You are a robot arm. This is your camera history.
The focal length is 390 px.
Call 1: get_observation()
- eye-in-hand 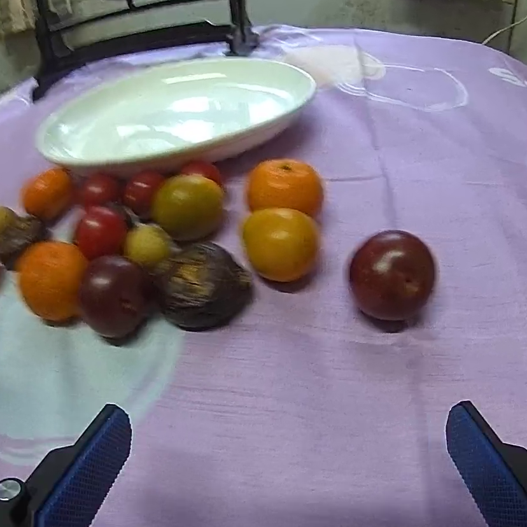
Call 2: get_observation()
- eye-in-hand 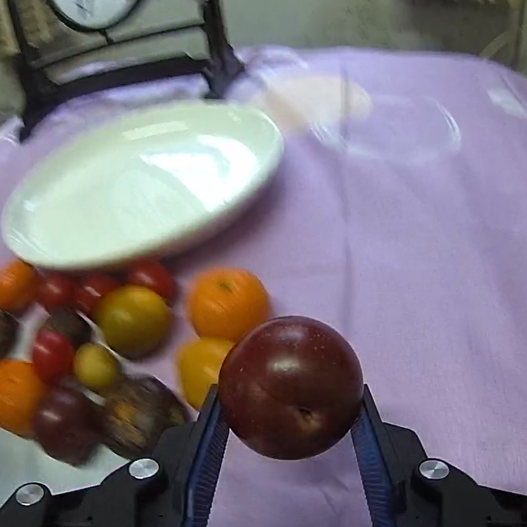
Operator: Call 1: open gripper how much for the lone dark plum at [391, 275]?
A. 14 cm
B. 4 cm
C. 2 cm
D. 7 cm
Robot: B. 4 cm
